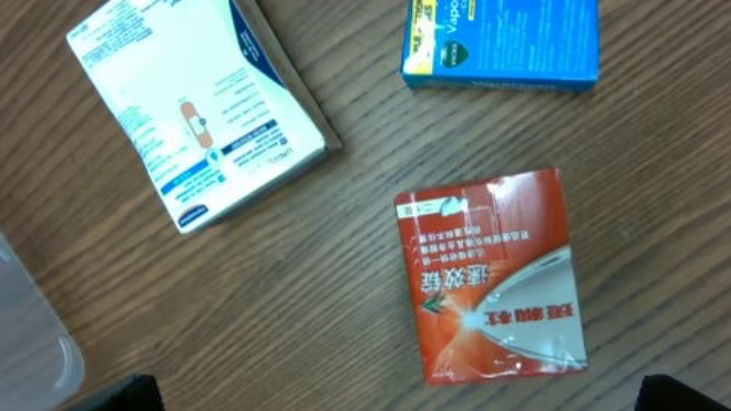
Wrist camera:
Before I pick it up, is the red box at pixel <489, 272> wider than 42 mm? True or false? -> True
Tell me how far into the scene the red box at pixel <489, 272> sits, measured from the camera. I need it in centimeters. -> 21.3 cm
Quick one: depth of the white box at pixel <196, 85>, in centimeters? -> 22.0 cm
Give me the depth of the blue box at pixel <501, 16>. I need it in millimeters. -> 204 mm
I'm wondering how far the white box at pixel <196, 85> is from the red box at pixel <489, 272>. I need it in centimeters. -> 15.3 cm
